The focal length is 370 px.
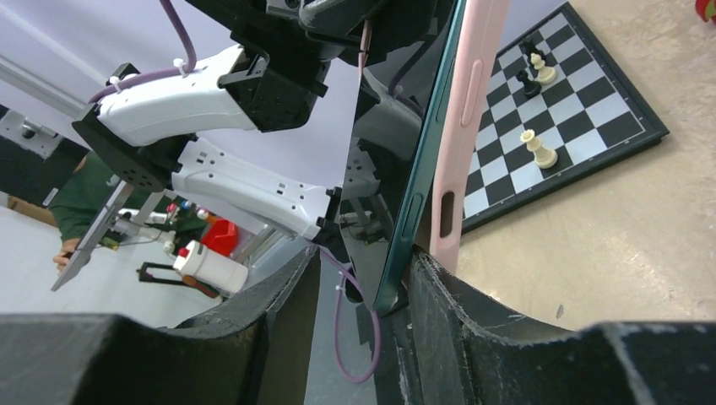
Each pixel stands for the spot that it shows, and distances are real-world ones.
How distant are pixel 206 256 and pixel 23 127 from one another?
59.0 centimetres

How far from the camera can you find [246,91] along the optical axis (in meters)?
0.291

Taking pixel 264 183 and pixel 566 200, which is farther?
pixel 264 183

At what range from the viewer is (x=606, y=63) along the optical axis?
44.2 cm

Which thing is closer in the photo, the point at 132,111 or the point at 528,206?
the point at 132,111

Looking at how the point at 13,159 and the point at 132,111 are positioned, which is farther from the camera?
the point at 13,159

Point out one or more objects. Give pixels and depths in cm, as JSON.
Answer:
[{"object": "table", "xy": [608, 254], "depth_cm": 35.6}, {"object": "chessboard", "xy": [591, 94], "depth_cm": 43.7}, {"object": "pink case", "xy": [468, 110], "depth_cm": 9.8}, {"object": "phone", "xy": [404, 212], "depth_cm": 11.9}]

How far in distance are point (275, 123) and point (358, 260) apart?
0.647ft

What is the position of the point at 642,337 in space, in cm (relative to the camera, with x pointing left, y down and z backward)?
(-2.5, 1.2, -3.3)

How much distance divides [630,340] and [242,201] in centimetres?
47.4

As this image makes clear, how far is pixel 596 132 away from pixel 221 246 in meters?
1.241

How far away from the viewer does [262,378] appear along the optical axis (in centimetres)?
7.0

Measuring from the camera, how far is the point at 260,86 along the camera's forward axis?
0.281 meters

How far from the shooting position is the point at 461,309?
8.2 centimetres

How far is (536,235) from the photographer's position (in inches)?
16.67

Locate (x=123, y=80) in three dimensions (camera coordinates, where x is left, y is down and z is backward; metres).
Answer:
(0.245, -0.129, -0.369)

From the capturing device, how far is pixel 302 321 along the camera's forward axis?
0.110 m

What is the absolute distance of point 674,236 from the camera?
0.322m
